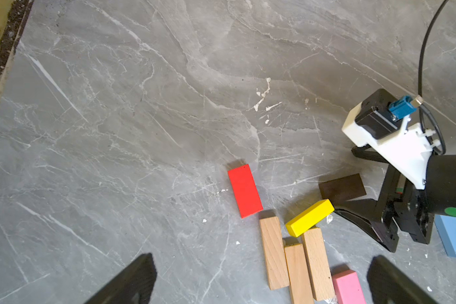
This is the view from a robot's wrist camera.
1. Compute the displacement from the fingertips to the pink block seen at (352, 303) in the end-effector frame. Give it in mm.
right by 114 mm / down by 194 mm / forward by 92 mm
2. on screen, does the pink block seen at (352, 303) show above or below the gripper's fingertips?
below
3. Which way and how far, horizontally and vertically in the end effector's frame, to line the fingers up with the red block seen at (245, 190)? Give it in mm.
left by 16 mm / down by 94 mm
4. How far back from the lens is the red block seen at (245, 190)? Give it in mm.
around 287 mm
